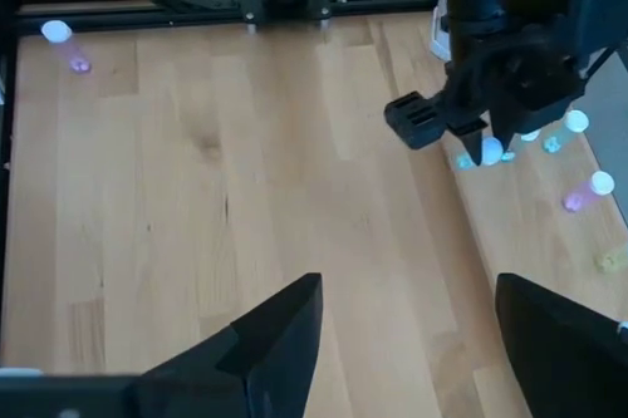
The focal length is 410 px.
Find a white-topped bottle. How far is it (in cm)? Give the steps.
Location: (598, 187)
Opposite edges: (568, 210), (611, 175)
Span in the image = √((611 - 568)² + (210 - 175)²) = 55 px
True span ≈ 6.3 cm
Depth = focal length × true span / span in the image = 410 × 6.3 / 55 = 47.0 cm
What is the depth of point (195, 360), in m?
0.06
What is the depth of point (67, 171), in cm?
47.8
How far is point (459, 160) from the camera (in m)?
0.49
